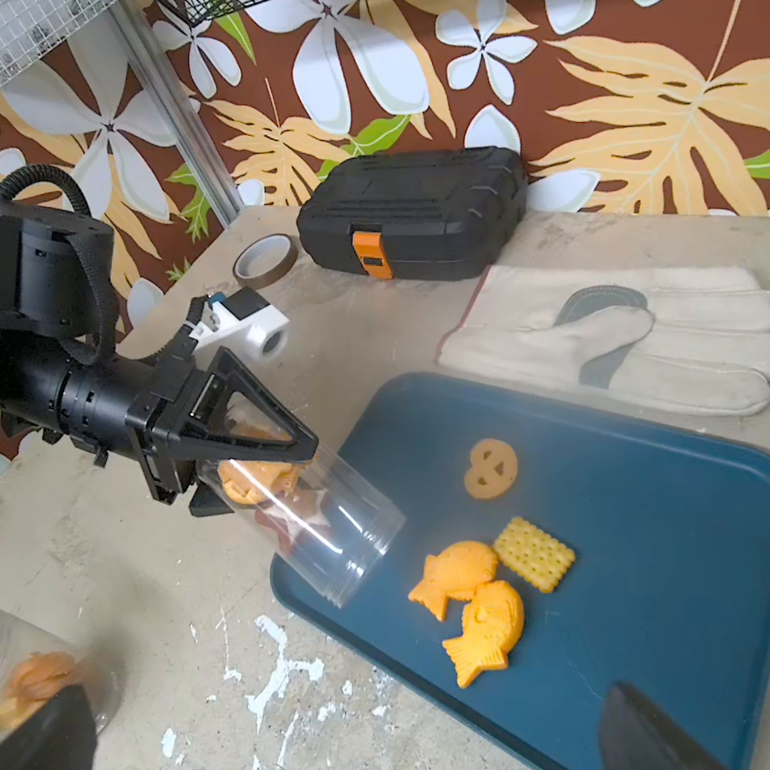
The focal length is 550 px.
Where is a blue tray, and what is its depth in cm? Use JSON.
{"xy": [677, 510], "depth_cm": 34.6}
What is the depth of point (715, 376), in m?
0.379
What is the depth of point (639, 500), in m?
0.359
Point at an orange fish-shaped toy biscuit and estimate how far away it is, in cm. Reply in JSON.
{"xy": [466, 563], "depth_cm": 36.2}
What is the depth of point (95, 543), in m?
0.544
